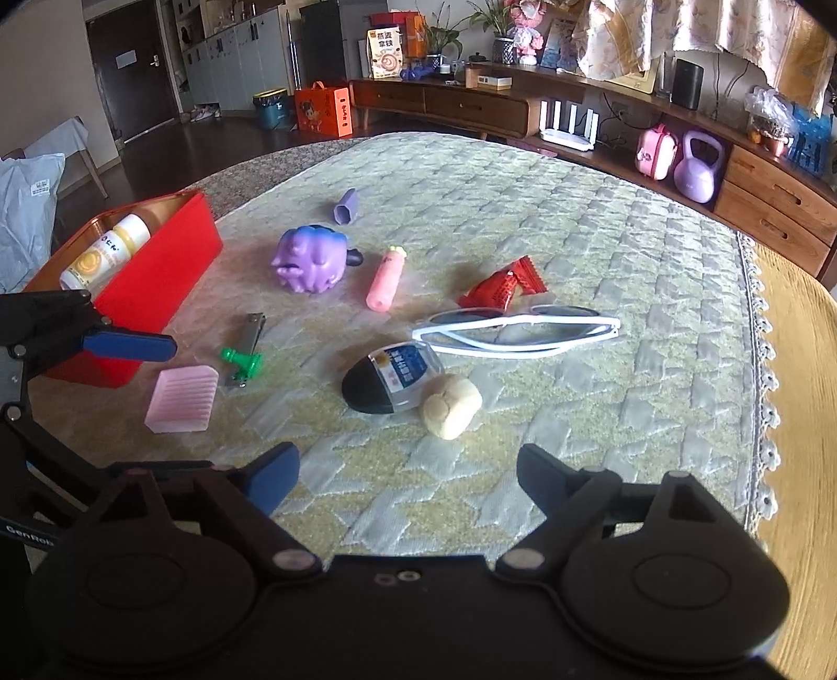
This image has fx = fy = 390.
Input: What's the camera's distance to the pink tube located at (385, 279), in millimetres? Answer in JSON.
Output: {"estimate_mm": 258}
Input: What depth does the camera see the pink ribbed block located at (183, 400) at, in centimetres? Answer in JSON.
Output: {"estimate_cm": 21}
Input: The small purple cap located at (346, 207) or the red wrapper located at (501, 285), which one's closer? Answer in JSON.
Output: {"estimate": "red wrapper"}
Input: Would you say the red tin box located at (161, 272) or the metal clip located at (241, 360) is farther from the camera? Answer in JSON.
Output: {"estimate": "red tin box"}
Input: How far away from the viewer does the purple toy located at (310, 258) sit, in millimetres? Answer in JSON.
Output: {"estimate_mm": 242}
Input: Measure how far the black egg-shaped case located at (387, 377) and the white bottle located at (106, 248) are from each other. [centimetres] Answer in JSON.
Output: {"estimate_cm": 32}
